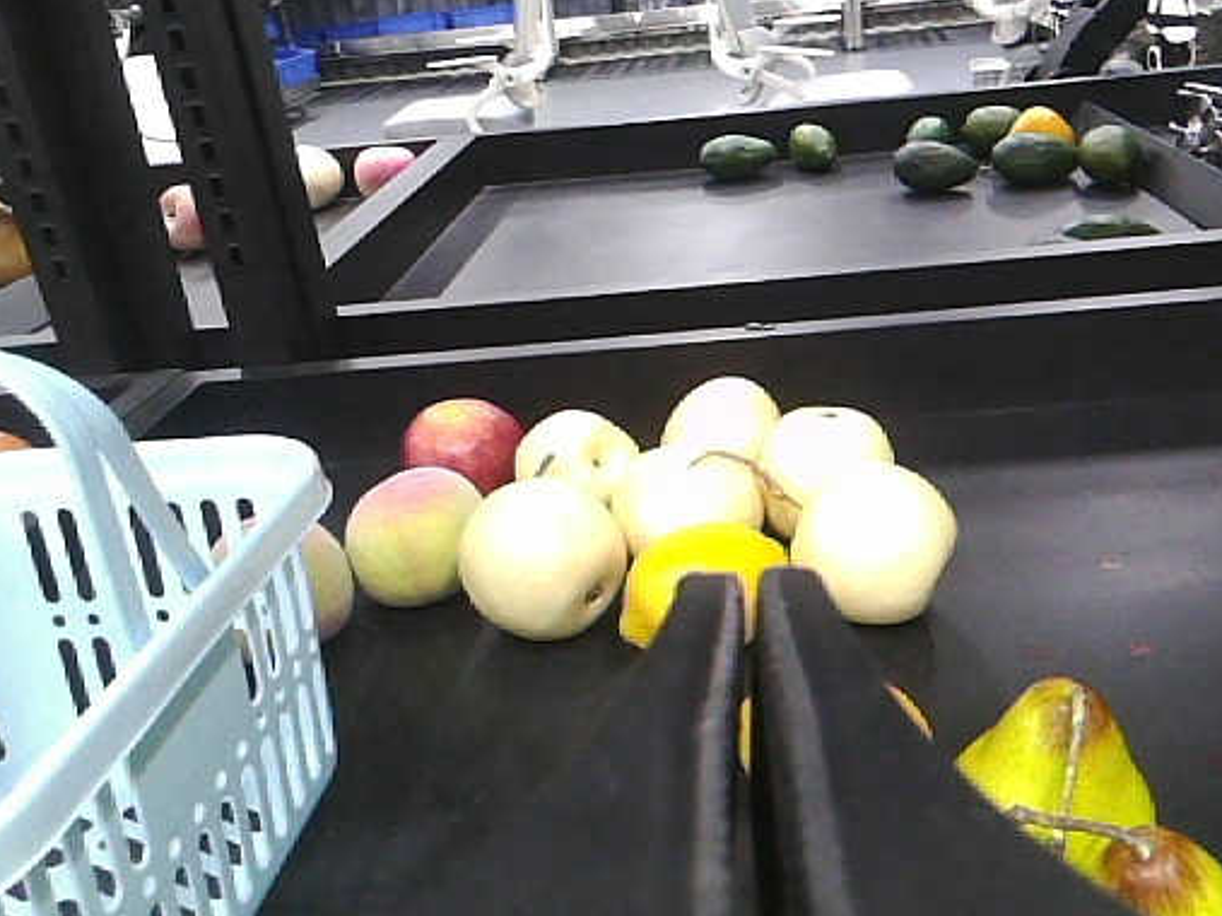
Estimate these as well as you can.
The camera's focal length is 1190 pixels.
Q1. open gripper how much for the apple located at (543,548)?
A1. 82 mm

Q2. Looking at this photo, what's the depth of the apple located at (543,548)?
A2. 599 mm

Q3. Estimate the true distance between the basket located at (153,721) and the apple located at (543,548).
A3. 233 mm

